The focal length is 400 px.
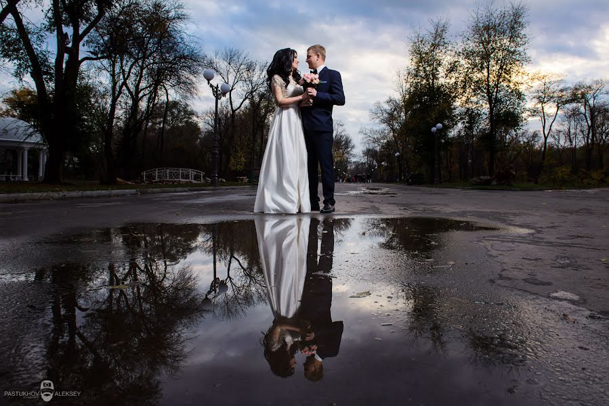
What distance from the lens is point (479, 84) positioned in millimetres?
30797

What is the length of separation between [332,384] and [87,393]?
2.01 feet

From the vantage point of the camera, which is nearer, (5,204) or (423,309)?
(423,309)

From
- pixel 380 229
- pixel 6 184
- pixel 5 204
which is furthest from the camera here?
pixel 6 184

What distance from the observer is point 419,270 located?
232cm

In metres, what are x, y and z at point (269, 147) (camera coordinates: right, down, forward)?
(-0.49, -0.78, 5.60)

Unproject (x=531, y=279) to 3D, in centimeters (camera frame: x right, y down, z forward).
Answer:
(121, 41, 210)

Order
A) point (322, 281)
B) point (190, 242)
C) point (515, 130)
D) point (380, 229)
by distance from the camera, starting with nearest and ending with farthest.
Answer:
point (322, 281), point (190, 242), point (380, 229), point (515, 130)

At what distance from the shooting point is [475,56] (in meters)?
30.6

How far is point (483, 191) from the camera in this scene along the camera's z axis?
17.4m

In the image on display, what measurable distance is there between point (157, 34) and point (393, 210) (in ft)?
66.8

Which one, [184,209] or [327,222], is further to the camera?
[184,209]

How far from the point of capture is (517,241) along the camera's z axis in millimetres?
3416

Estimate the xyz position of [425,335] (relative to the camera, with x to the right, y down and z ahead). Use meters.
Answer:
(0.40, 0.45, 1.32)

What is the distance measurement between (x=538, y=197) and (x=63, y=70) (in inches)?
792

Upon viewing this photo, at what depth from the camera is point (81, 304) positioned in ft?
5.34

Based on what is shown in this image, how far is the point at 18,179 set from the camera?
3262 centimetres

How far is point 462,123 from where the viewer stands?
33.2m

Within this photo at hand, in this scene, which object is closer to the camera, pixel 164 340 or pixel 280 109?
pixel 164 340

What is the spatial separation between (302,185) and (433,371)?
14.9ft

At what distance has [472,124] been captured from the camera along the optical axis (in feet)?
106

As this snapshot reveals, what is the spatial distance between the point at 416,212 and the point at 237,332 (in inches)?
211

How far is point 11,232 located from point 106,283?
280 centimetres
